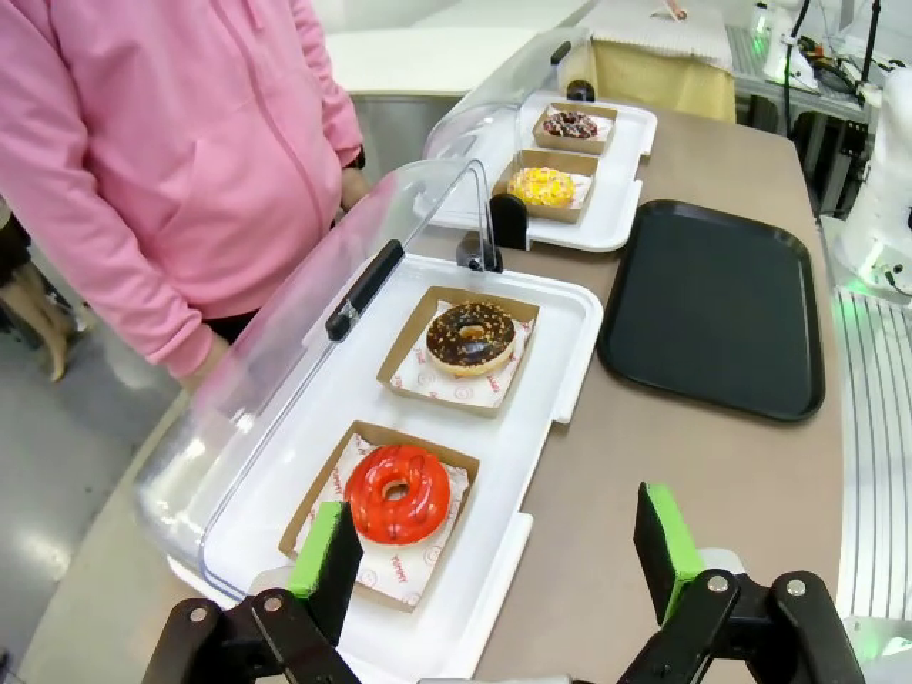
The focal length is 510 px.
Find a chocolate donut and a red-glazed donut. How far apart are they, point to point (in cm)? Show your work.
Chocolate donut: at (470, 341), depth ≈ 53.0 cm
Red-glazed donut: at (409, 519), depth ≈ 40.5 cm
Gap in the image plane ≈ 16.0 cm
Depth gap = 53.0 - 40.5 = 12.5 cm
Straight-line distance = sqrt(gap in the image plane^2 + depth gap^2) = sqrt(16.0^2 + 12.5^2) = 20.3 cm
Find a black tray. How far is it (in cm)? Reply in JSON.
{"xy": [710, 314], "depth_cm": 56.4}
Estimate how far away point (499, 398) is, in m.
0.510
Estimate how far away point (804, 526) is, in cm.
39.1
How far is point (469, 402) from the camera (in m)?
0.513
